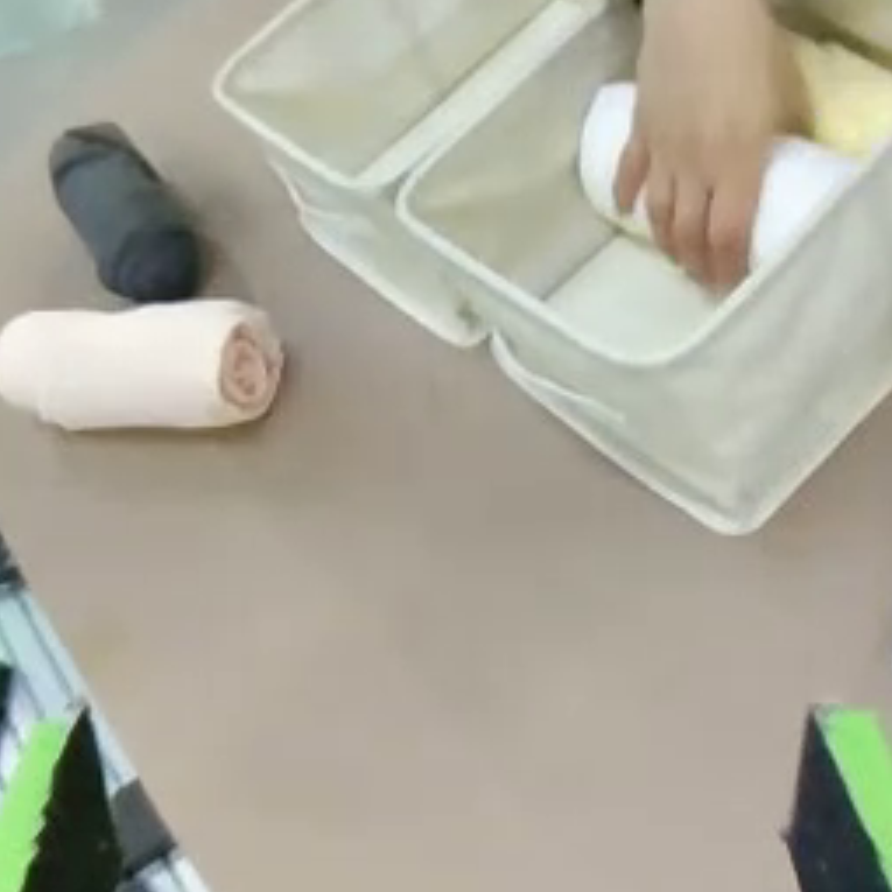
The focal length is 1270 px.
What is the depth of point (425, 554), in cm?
70.2
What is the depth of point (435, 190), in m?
0.677
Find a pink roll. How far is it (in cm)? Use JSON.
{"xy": [162, 365], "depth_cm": 78.3}
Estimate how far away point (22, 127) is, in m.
3.131
